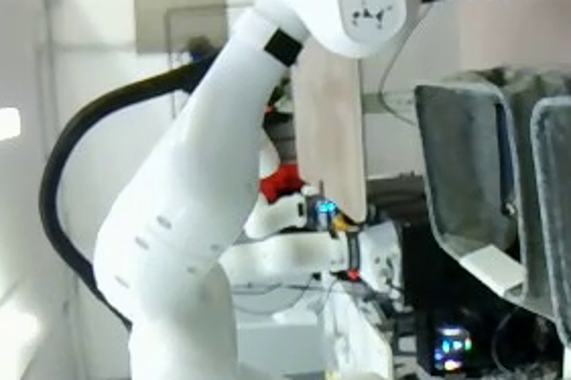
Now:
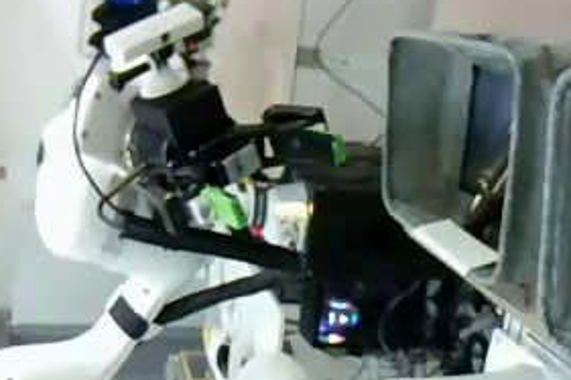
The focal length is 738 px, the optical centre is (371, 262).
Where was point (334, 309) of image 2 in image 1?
[447, 337]
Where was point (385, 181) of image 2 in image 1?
[433, 218]
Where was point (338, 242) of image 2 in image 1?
[438, 273]
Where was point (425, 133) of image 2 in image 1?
[462, 167]
